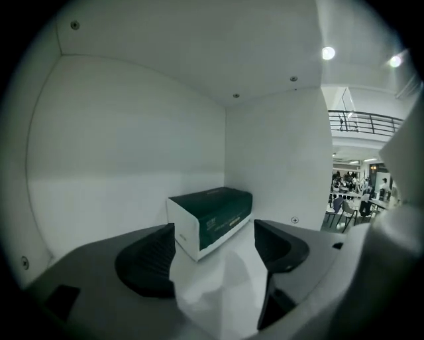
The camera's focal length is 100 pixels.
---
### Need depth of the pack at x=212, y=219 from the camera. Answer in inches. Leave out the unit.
4.7

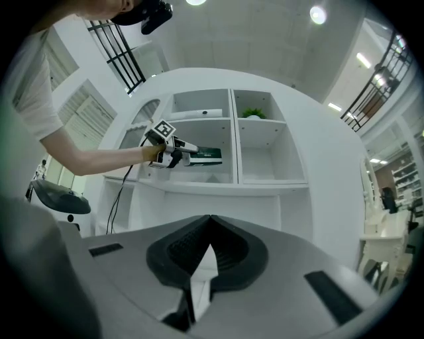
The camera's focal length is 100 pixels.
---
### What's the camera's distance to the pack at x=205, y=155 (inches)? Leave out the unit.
15.5

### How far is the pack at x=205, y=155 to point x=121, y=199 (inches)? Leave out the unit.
24.4

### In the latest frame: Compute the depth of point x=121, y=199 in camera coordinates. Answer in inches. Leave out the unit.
19.4

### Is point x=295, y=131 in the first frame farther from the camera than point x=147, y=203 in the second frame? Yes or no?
No.

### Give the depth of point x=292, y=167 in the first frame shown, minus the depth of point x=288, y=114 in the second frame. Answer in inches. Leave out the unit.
-22.6

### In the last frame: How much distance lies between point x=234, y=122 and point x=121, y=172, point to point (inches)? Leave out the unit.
22.4

